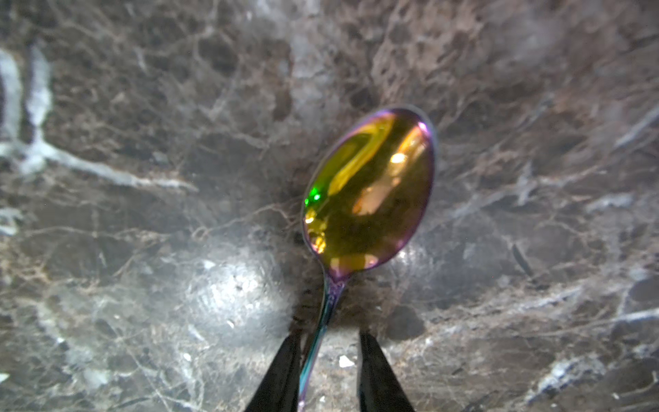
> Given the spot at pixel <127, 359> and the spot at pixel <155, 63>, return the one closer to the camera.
The spot at pixel <155, 63>
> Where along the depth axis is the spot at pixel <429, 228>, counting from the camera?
~8.1 centimetres
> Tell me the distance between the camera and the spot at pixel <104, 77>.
~6.4 centimetres
